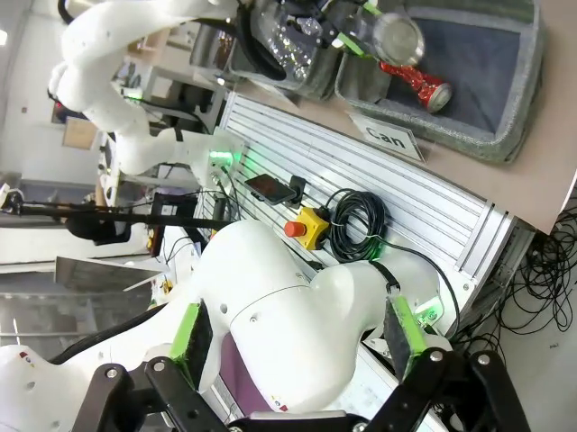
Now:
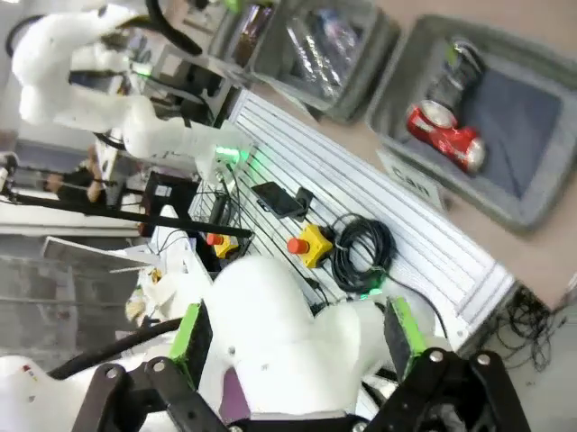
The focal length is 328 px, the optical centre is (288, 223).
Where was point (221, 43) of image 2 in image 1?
[201, 52]
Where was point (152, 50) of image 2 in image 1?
[141, 75]
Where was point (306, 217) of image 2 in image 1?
[301, 203]
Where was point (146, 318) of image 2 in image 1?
hidden
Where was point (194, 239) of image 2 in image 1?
[198, 244]
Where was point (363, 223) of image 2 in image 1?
[355, 196]
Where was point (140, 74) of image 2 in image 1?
[132, 98]
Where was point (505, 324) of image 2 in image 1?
[520, 288]
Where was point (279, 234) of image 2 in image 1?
[279, 224]
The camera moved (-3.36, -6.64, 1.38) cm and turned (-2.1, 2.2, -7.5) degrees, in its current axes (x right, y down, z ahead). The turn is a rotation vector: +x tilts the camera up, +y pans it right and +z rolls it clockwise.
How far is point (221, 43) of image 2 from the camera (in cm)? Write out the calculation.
Match in image 1: (201, 52)
Lens distortion: too large to triangulate
Estimated depth ≈ 90.3 cm
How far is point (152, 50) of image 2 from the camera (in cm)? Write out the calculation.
Match in image 1: (141, 75)
Lens distortion: too large to triangulate
Estimated depth ≈ 202.6 cm
